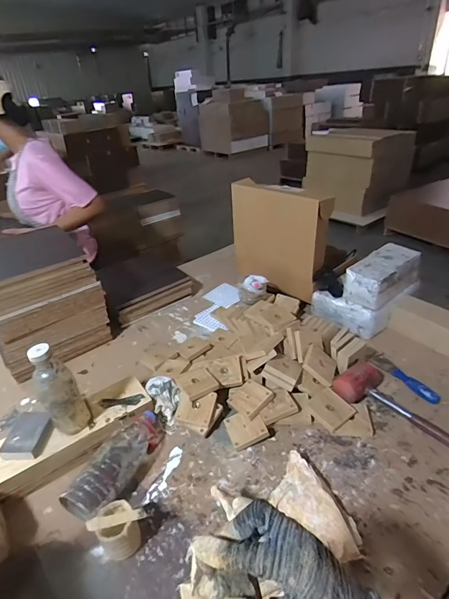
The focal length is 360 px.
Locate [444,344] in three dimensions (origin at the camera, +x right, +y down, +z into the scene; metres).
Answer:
(0.592, 0.121, 0.956)

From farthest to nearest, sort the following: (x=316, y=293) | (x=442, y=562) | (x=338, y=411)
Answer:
(x=316, y=293), (x=338, y=411), (x=442, y=562)

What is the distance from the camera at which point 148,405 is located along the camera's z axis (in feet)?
2.707

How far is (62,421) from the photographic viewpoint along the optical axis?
724mm

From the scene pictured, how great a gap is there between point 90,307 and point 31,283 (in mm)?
172

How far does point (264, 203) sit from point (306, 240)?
7.00 inches

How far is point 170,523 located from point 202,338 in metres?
0.551

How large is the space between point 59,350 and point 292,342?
0.644 meters

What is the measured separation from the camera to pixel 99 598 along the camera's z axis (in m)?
0.562

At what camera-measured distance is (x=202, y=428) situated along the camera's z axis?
31.33 inches

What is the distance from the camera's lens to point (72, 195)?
4.674ft

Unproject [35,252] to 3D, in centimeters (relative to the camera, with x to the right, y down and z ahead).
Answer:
(-59.8, -14.8, 112.4)

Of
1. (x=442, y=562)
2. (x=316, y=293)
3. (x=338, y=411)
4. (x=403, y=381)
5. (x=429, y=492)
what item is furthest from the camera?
(x=316, y=293)

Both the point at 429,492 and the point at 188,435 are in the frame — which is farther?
the point at 188,435

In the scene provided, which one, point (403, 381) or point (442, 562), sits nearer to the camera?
point (442, 562)

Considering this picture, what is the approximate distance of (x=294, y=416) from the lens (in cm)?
81.3

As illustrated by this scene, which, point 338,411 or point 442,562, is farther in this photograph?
point 338,411

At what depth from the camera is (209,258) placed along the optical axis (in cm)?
167.3

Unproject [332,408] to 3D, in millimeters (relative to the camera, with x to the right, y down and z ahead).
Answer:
(247, 248, 811)

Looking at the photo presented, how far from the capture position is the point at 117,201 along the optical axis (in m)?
2.092

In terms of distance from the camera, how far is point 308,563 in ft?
0.899

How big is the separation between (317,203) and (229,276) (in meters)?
0.702

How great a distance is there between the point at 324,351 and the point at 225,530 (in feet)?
2.236
